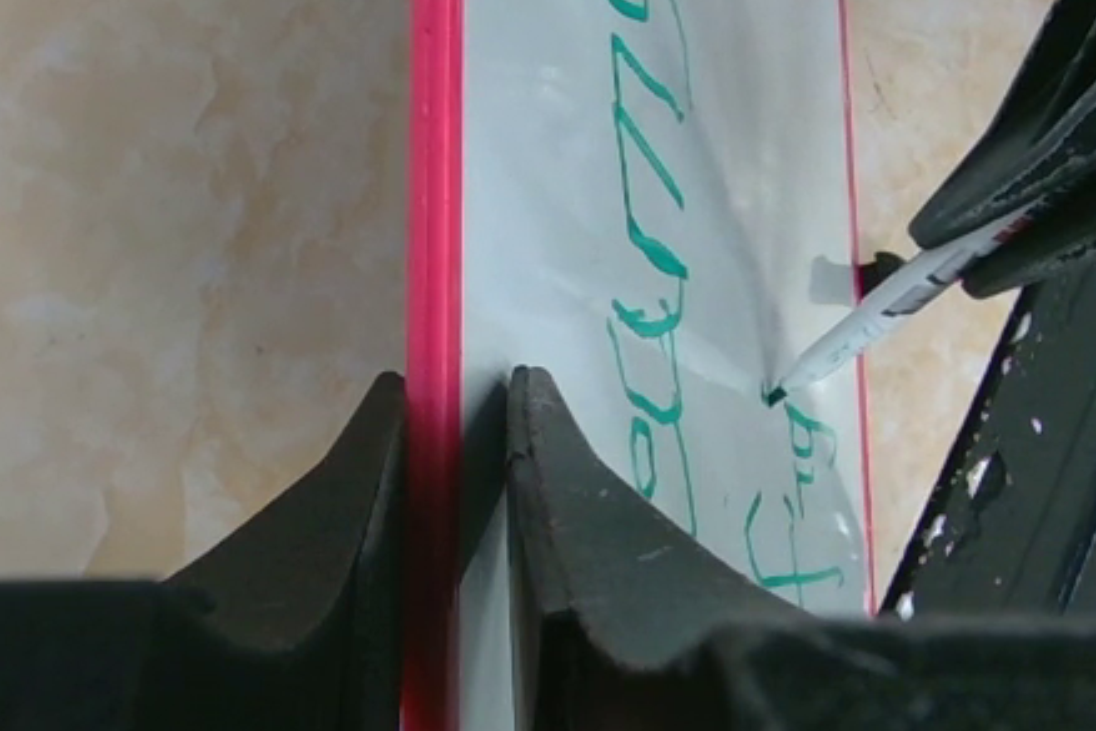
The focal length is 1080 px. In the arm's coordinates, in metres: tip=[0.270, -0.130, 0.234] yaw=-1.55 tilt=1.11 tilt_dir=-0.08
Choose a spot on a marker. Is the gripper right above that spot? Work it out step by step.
Marker: pixel (939, 263)
Where the gripper would land: (463, 396)
Offset right in the picture ≈ 0.121 m
Offset up in the picture ≈ 0.038 m
Picture right, in the arm's axes = (cos(yaw), sin(yaw)) = (cos(-1.55), sin(-1.55)) = (0.021, -1.000)
Picture up, in the arm's axes = (-sin(yaw), cos(yaw)) = (1.000, 0.021)
Move = offset right × picture right + offset up × picture up = 0.121 × (0.021, -1.000) + 0.038 × (1.000, 0.021) = (0.041, -0.120) m
Target = tip + move = (0.270, -0.130) + (0.041, -0.120) = (0.311, -0.250) m
Distance to move = √(0.041² + (-0.120)²) = 0.127 m
Lined up (within 0.02 m)? 0.127 ≥ 0.02, so no
